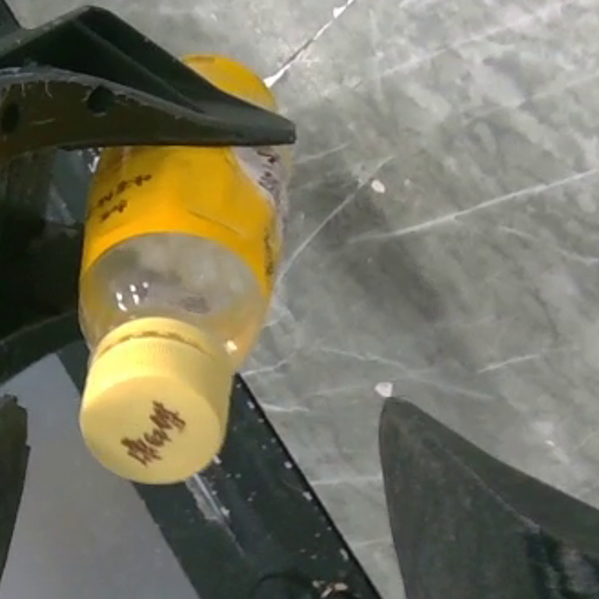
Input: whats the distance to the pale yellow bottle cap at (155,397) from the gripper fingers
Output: 15 mm
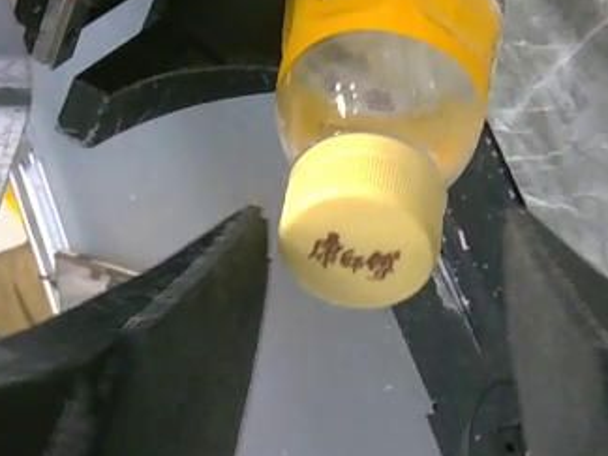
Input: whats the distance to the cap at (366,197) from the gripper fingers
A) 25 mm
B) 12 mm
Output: A
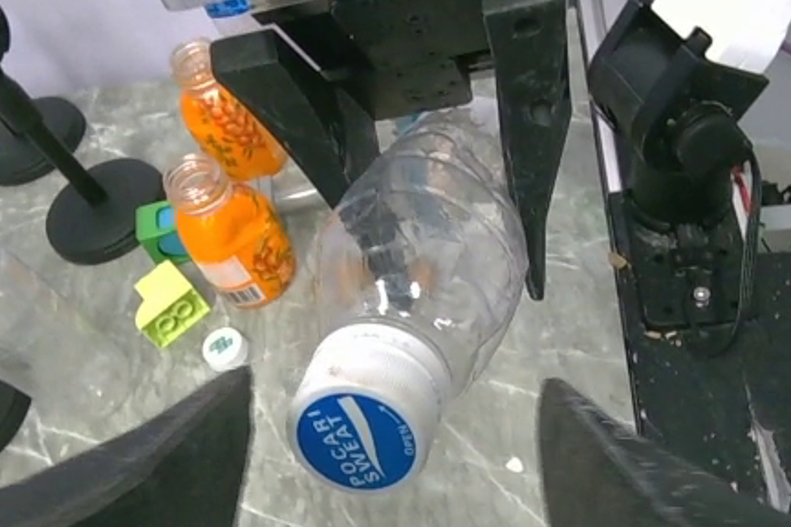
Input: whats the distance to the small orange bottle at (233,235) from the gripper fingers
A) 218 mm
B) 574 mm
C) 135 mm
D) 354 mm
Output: D
